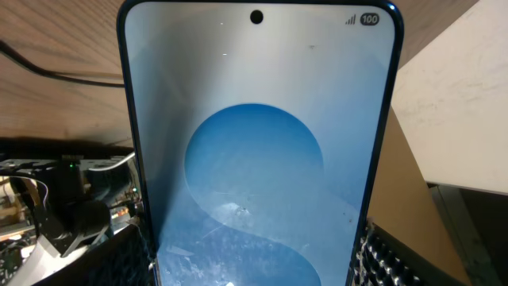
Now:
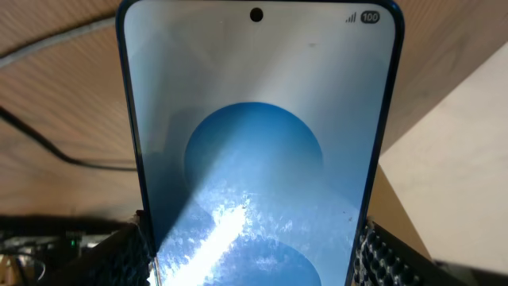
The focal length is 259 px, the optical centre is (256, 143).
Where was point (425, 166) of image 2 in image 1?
[433, 89]
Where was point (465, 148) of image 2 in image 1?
[484, 66]
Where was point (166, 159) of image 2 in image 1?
moved
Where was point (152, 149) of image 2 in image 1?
moved
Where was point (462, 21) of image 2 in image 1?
out of view
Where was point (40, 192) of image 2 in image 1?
[22, 112]
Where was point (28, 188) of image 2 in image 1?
[6, 107]
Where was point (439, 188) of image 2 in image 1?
[445, 112]
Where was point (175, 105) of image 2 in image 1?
moved
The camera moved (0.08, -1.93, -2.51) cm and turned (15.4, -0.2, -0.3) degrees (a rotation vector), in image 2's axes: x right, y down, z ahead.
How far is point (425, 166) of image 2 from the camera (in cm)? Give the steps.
In image 1: (433, 89)
Lens distortion: small
With the camera's turn undone = (433, 89) rotated by (-15.4, 0.2, 0.3) degrees = (431, 160)
Parallax in x = 431 - 425 = 6 px, too small to triangulate
Estimated depth: about 67.4 cm
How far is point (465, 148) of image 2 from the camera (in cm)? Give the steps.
In image 1: (484, 66)
Lens distortion: small
With the camera's turn undone = (484, 66) rotated by (-15.4, 0.2, 0.3) degrees = (476, 139)
Parallax in x = 476 - 465 = 11 px
Pixels from centre = 476 - 256 = 220 px
Depth = (focal length * move right - pixels from centre * move ahead) / parallax = (259 * 0.08 - 220 * (-2.51)) / 11 = (20.72 - (-552.2)) / 11 = 572.92 / 11 = 52.1 cm
